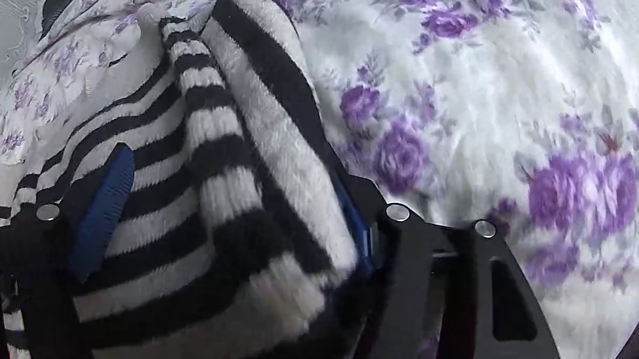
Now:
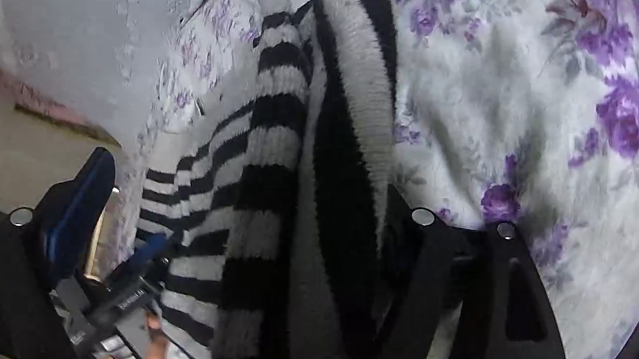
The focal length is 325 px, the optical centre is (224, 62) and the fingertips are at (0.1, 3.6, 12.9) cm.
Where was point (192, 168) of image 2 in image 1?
[37, 183]
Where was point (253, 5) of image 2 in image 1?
[106, 42]
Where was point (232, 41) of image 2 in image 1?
[79, 76]
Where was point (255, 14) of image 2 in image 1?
[107, 50]
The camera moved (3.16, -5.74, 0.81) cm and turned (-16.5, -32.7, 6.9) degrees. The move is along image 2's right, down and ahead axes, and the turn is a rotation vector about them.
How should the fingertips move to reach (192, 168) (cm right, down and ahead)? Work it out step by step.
Same point in image 1: (37, 183)
Lens distortion: too large to triangulate
Estimated depth ≈ 26.5 cm
Right of the camera ≈ -2.7 cm
Down from the camera ≈ 9.0 cm
From the fingertips = (right, down, depth) - fingertips = (-2.7, 9.0, 26.5) - (0.1, 3.6, 12.9) = (-2.8, 5.4, 13.6) cm
Would closing now pinch that exact spot? no
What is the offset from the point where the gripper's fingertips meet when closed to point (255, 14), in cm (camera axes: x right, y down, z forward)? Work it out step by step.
Same point in image 1: (107, 50)
Lens distortion: small
Corrected for the turn = (107, 50) rotated by (16.5, 32.7, -6.9) degrees = (292, -44)
Disparity in y = -44 - 14 = -58 px
Pixels from centre = -44 - 62 = -106 px
Depth = (focal length · move down - pixels from centre · move ahead) / disparity = (325 · (-5.74) - (-106) · 0.81) / (-58) = (-1865.5 - (-85.86)) / (-58) = -1779.64 / (-58) = 30.7 cm
Right of the camera = (x - centre x) · depth / focal length = (255 - 224) · 30.7 / 325 = 2.9 cm
Down from the camera = (y - centre y) · depth / focal length = (14 - 62) · 30.7 / 325 = -4.5 cm
From the fingertips = (right, down, depth) - fingertips = (2.9, -4.5, 30.7) - (0.1, 3.6, 12.9) = (2.8, -8.1, 17.8) cm
Would closing now pinch that exact spot? no
